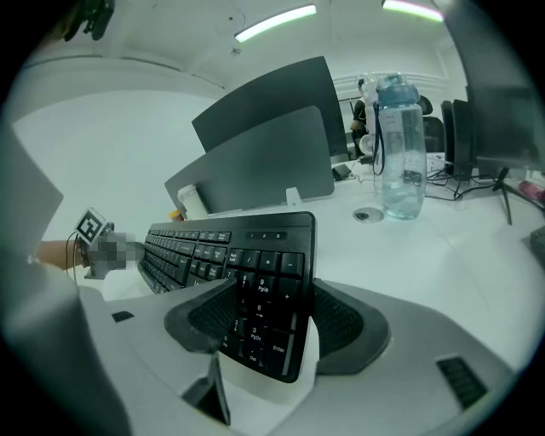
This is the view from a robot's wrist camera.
1. closer to camera: the keyboard at (221, 251) or the surface at (379, 178)?
Options: the keyboard at (221, 251) | the surface at (379, 178)
the keyboard at (221, 251)
2. how far away is the surface at (185, 193) from the surface at (283, 253)
Options: 36 in | 20 in
20 in
3. how far away is the surface at (273, 105) from the camera in this shot
Options: 15 in | 8 in
15 in
4. Quick one: depth of the surface at (283, 253)?
Options: 14 in | 9 in | 4 in | 6 in
4 in
5. Compare the depth of the surface at (278, 278) and the surface at (185, 193). Which is farther?
Options: the surface at (278, 278) | the surface at (185, 193)
the surface at (185, 193)
6. Can you tell if the surface at (306, 285) is closer to the camera than the surface at (237, 102)?
Options: No | Yes
Yes
7. How far is the keyboard at (221, 251) located from the surface at (273, 105)?
Options: 37 in | 126 in | 69 in | 20 in
20 in
